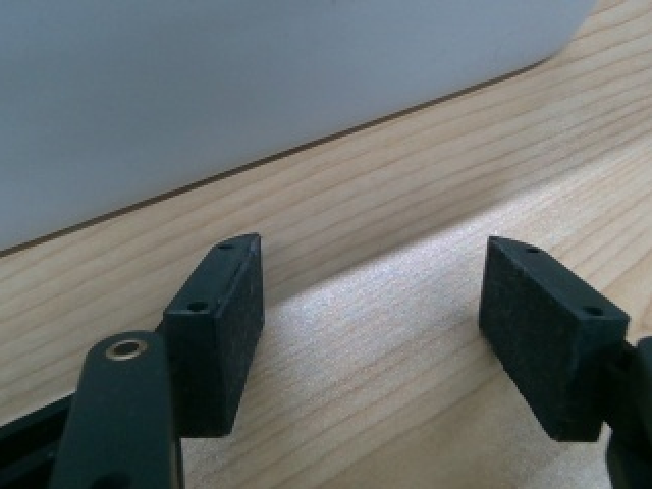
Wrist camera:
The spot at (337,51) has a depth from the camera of 11 cm.
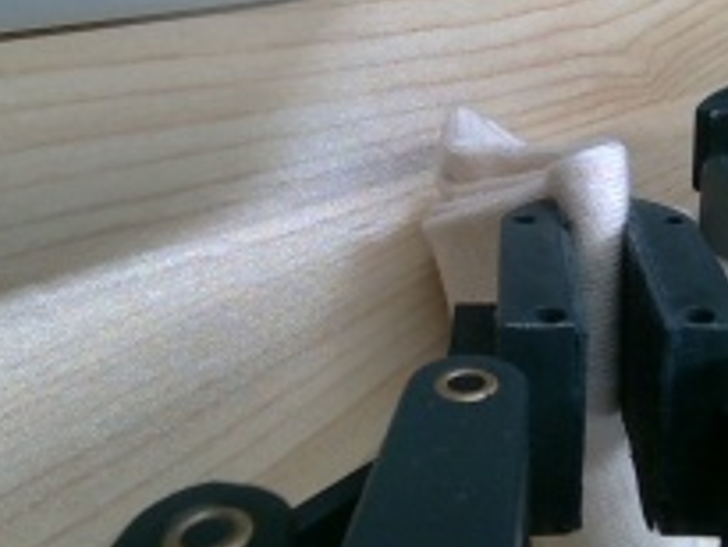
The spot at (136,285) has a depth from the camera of 13 cm.
